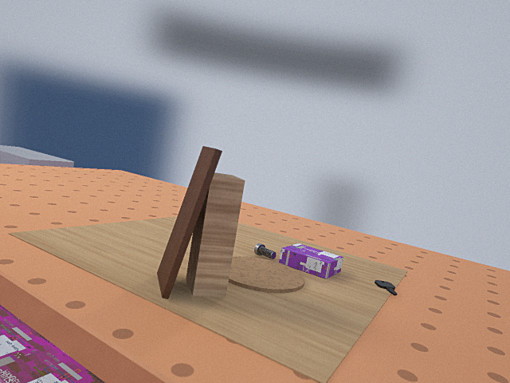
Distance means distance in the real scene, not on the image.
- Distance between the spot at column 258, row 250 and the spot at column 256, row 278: 9.7 centimetres
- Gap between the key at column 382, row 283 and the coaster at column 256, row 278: 9.6 centimetres
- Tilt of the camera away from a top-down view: 84 degrees
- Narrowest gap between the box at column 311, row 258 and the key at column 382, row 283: 4.3 centimetres
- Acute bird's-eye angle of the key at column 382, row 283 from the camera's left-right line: 89 degrees
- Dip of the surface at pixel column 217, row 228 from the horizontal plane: 90 degrees
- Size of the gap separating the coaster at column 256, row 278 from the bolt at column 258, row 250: 0.8 centimetres
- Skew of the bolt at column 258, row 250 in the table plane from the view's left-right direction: 47 degrees
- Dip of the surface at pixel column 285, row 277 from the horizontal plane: 0 degrees
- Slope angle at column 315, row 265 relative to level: 90 degrees
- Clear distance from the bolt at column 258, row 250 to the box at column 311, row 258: 0.7 centimetres
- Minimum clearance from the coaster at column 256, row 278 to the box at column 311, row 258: 1.0 centimetres
